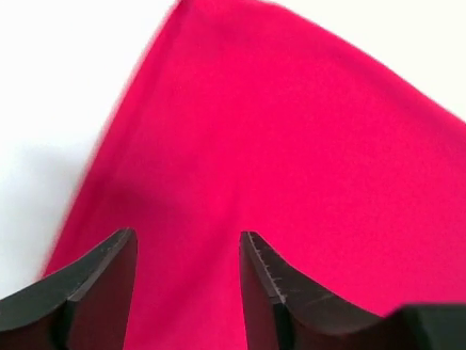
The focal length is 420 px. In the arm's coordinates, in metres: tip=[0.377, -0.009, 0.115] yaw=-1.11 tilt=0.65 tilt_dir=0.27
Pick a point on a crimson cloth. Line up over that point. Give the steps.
Crimson cloth: pixel (257, 124)
Going straight down, the gripper lands at: (168, 179)
Offset right in the image ~ 0.053 m
Offset up in the image ~ 0.032 m
Image right, in the arm's axes = (cos(yaw), sin(yaw)) = (cos(-1.11), sin(-1.11)) = (0.445, -0.896)
Image up, in the arm's axes = (-sin(yaw), cos(yaw)) = (0.896, 0.445)
Move = offset right * image right + offset up * image up = 0.053 * (0.445, -0.896) + 0.032 * (0.896, 0.445) = (0.052, -0.033) m
Target = tip + move = (0.377, -0.009) + (0.052, -0.033) = (0.429, -0.042) m
Distance to move = sqrt(0.052**2 + (-0.033)**2) = 0.062 m
Lined up before the move (within 0.02 m)? 0.062 >= 0.02, so no
